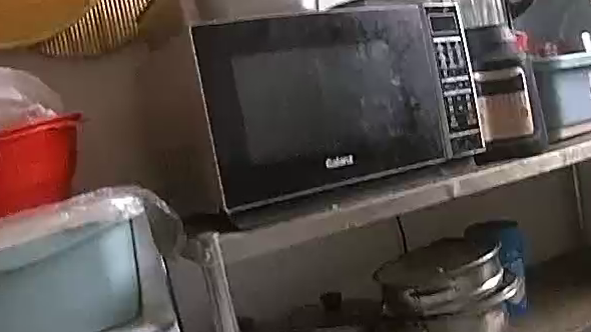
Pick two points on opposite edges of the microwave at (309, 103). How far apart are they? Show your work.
True size ≈ 25.6 cm
Edges: (293, 14), (325, 190)
Size in the image = √((325 - 293)² + (190 - 14)²) = 179 px
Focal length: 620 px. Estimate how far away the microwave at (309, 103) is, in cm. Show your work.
Distance from the camera = focal length × true size / size in the image = 620 × 25.6 / 179 = 88.7 cm
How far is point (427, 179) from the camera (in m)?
0.923
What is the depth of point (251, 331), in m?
1.146
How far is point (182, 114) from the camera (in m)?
0.856
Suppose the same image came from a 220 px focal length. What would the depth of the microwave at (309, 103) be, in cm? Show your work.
Distance from the camera = focal length × true size / size in the image = 220 × 25.6 / 179 = 31.5 cm
